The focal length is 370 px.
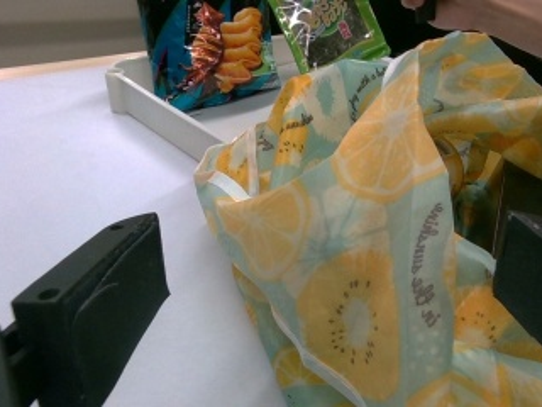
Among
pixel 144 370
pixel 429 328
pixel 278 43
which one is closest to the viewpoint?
pixel 429 328

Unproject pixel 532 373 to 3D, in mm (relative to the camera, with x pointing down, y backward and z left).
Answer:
(48, -99, -74)

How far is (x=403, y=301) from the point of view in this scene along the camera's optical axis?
0.10m

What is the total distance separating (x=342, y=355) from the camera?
0.13 metres

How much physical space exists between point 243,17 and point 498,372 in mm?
341

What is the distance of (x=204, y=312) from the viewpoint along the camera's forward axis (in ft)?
0.64

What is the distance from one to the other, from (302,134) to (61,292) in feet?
0.43

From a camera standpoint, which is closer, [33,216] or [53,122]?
[33,216]

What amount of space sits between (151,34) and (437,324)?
0.33 meters

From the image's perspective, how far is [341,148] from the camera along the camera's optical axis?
0.13 metres

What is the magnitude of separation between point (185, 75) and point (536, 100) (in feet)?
0.87

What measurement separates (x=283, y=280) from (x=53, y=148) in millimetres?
240

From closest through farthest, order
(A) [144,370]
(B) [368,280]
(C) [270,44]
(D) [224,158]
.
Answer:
(B) [368,280], (A) [144,370], (D) [224,158], (C) [270,44]

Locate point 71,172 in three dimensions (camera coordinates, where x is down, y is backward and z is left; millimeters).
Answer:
(-22, -271, 142)

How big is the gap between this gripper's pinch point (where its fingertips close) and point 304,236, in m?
0.02

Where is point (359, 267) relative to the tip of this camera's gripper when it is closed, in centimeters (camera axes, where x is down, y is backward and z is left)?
(1.4, -0.9, -1.3)

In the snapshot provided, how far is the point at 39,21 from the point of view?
4.305 ft

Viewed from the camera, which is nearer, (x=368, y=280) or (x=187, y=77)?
(x=368, y=280)

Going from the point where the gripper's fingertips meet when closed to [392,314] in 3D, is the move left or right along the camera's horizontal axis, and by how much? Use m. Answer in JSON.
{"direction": "right", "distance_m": 0.020}

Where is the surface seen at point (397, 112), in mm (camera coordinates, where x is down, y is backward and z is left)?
(-32, -127, -45)

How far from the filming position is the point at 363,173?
0.413 feet

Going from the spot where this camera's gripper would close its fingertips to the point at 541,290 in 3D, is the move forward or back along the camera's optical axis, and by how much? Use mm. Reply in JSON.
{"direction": "back", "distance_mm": 38}

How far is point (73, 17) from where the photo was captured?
137.3 centimetres

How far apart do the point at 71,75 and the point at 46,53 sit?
1.23 meters

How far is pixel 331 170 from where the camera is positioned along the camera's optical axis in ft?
0.43

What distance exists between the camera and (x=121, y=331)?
0.253ft

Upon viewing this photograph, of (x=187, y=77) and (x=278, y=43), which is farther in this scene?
(x=278, y=43)
